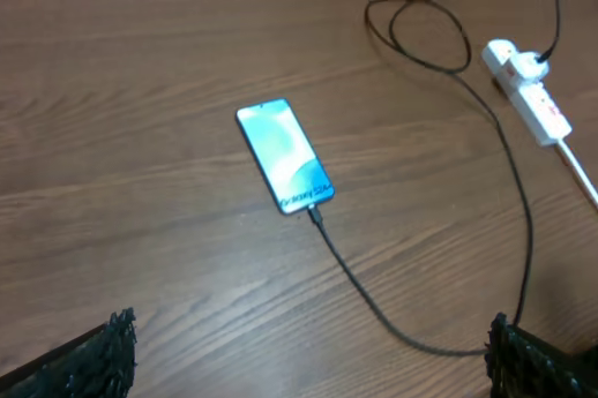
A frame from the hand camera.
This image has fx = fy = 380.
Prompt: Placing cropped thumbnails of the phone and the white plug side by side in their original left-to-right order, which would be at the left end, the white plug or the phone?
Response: the phone

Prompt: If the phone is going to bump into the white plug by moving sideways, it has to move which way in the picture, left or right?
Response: right

